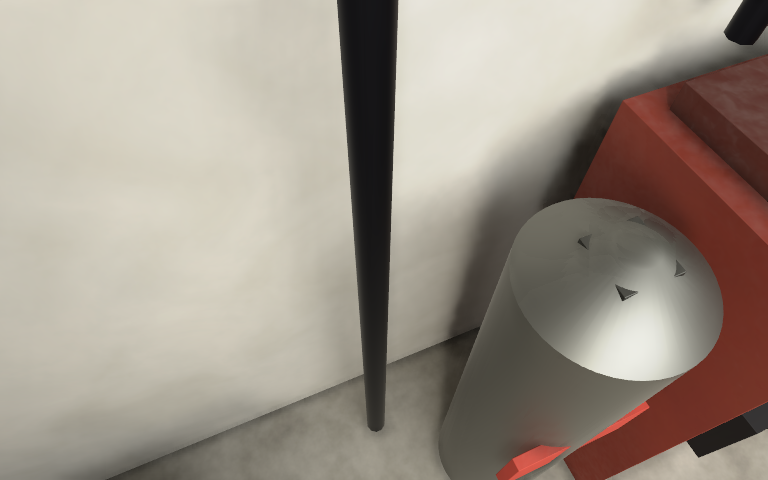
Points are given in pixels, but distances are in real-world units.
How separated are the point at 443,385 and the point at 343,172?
4.260 ft

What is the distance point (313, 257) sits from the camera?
129.9 centimetres

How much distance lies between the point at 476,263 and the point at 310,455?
969 mm

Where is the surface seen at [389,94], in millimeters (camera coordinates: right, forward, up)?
(7, 651, 183)

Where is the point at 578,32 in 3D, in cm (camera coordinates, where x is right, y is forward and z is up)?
(39.3, 104.4, 41.9)

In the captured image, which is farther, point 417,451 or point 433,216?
point 417,451

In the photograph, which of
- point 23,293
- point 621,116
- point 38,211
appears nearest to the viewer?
point 38,211

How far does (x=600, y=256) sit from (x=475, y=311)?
4.246ft

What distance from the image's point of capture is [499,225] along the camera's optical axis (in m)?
1.57

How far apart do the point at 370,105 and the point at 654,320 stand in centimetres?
54.2

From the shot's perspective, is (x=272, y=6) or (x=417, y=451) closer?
(x=272, y=6)

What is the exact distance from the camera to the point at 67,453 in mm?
1605

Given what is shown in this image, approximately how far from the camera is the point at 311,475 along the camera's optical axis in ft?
6.29

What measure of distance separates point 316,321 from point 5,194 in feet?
3.03

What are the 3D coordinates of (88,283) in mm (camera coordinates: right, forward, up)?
(-596, 1042, -88)

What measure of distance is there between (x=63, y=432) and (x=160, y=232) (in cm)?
88.8

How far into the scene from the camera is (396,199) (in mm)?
1246

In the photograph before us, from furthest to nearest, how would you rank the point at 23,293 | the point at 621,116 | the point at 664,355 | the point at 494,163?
the point at 494,163
the point at 621,116
the point at 23,293
the point at 664,355

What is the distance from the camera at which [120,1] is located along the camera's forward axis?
657mm

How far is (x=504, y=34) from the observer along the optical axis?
96.7 centimetres

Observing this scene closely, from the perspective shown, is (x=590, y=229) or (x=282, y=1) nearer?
(x=282, y=1)

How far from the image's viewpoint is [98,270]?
102.4 cm

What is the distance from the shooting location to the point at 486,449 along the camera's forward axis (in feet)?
4.55
